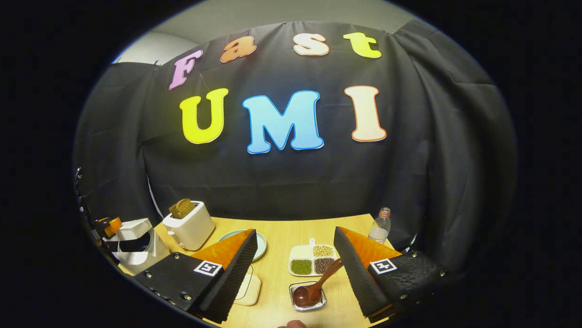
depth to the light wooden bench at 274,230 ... 57.6 centimeters
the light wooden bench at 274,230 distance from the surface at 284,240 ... 8.0 centimeters
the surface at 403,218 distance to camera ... 58.2 centimeters
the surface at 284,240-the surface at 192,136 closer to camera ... the surface at 284,240
